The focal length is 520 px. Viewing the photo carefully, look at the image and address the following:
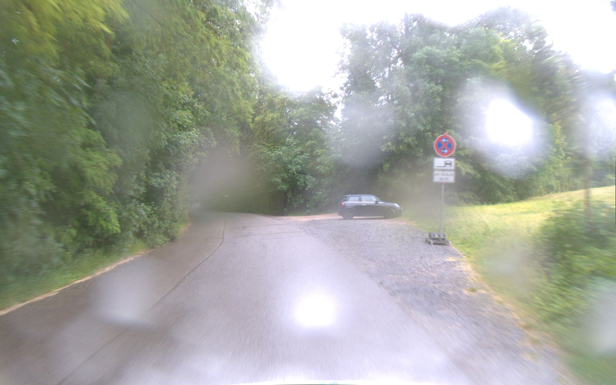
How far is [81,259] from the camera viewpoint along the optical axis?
12298mm

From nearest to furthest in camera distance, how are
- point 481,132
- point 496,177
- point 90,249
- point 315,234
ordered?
point 90,249 → point 315,234 → point 496,177 → point 481,132

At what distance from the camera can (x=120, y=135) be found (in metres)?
14.1

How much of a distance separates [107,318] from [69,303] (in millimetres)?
1909

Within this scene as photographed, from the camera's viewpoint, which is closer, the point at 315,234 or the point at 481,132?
the point at 315,234

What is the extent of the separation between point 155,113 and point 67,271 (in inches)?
272

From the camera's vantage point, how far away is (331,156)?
41.0 metres

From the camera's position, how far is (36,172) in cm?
850

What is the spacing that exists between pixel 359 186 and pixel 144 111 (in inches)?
1232

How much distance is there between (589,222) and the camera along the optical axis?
8964 millimetres

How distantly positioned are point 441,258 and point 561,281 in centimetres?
381

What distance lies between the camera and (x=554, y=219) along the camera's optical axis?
9817 mm

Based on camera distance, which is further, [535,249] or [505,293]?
[535,249]

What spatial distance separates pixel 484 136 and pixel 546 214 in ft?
102

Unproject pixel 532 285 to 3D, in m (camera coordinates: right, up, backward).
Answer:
(3.58, -1.49, -8.44)

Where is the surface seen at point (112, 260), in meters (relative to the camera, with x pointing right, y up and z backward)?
(-5.11, -1.73, -13.22)

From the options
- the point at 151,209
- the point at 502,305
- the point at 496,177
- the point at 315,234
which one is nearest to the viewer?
the point at 502,305

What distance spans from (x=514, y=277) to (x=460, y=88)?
100 ft

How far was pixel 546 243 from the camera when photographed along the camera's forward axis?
9122 millimetres

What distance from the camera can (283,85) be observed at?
49932mm

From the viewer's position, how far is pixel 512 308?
7008mm

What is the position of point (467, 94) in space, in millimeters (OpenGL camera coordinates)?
(10784, 6290, -36121)
